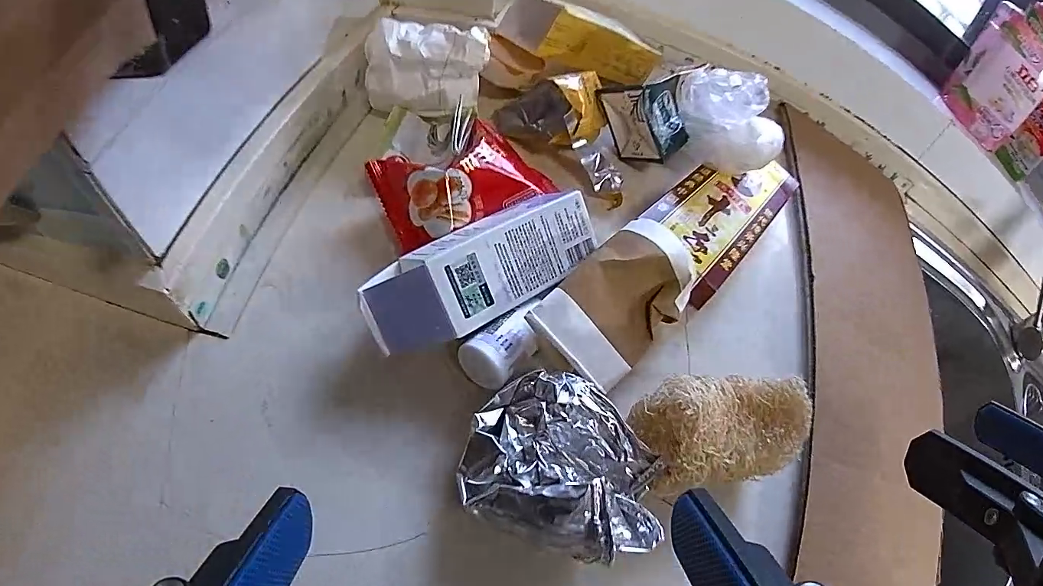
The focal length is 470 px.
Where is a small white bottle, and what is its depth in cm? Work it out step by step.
Location: (490, 356)
Edge pixels: (491, 323), (519, 361)
Apparent size = √((519 - 491)² + (361 - 323)²) = 47 px
Actual size ≈ 2.0 cm
Distance from the camera = focal length · actual size / apparent size = 470 · 2.0 / 47 = 20.0 cm
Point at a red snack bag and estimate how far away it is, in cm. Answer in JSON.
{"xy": [426, 200], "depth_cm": 22.0}
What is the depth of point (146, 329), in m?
0.213
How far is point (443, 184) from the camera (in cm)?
21.5
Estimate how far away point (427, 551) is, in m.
0.189
